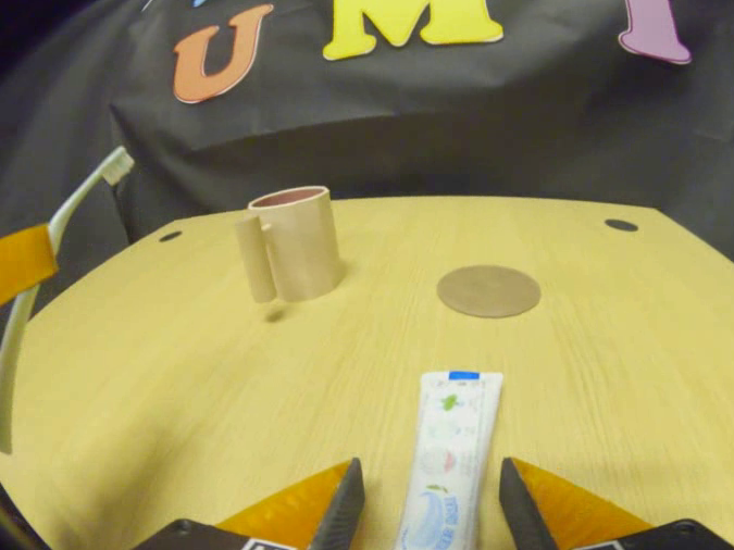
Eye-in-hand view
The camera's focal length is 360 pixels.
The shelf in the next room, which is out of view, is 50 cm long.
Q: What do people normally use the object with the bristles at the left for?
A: Cleaning teeth
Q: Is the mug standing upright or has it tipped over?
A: The mug is standing upright.
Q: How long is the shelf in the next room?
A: 50 cm
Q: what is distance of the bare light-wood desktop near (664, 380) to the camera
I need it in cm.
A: 15.5 centimeters
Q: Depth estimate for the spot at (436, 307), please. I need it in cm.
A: 28.1 centimeters
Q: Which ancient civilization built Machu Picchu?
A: The Inca
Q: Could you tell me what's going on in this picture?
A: A gripper with orange pads reaches over a light wooden table holding a mug and a white tube, with a toothbrush held up at the left and colorful letters on a black backdrop behind.
